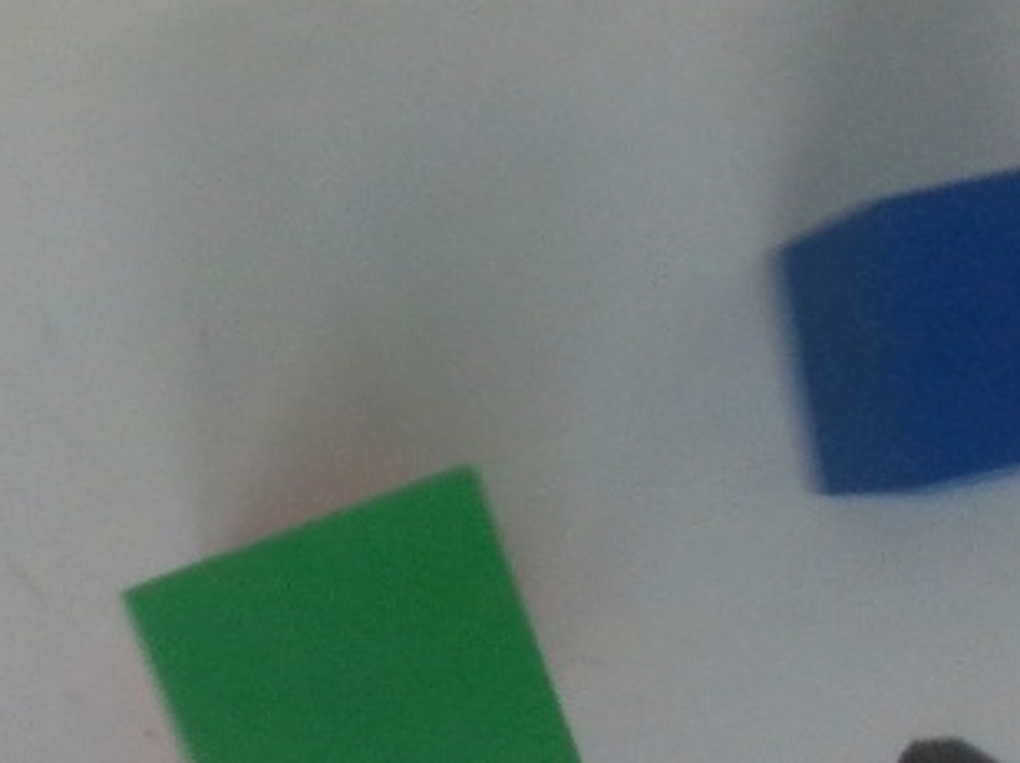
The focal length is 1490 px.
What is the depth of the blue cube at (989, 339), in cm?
24.8
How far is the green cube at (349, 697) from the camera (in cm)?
20.2
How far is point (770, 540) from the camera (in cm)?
29.9
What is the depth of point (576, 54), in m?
0.297
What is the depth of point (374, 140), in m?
0.297
